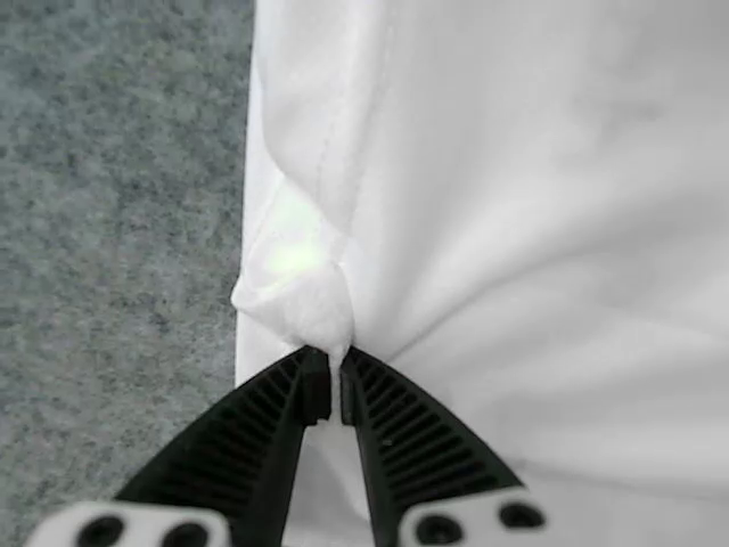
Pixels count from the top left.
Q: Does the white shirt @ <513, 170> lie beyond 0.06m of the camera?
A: Yes
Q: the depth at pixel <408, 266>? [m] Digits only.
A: 0.115
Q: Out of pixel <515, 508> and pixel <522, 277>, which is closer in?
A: pixel <515, 508>
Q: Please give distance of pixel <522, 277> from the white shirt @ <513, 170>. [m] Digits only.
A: 0.023
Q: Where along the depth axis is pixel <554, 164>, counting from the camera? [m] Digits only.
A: 0.110
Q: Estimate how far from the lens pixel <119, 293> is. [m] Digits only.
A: 0.121
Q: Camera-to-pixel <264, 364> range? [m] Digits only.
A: 0.122
